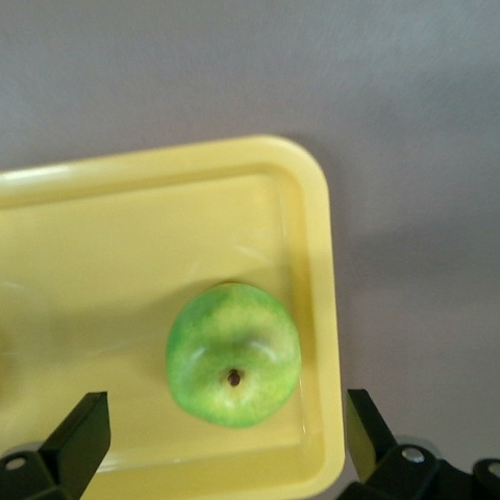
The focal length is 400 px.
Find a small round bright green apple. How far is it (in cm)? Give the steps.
Position in the image: (232, 346)
Opposite edges: (233, 283), (233, 426)
Span in the image = 426 − 283 = 143 px
Physical span ≈ 7.9 cm
Depth = focal length × physical span ÷ span in the image = 400 × 7.9 ÷ 143 = 22.1 cm
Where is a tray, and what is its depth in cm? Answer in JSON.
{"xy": [60, 270], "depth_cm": 25.2}
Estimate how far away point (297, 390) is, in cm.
28.7
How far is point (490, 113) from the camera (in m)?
0.240
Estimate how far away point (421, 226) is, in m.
0.262
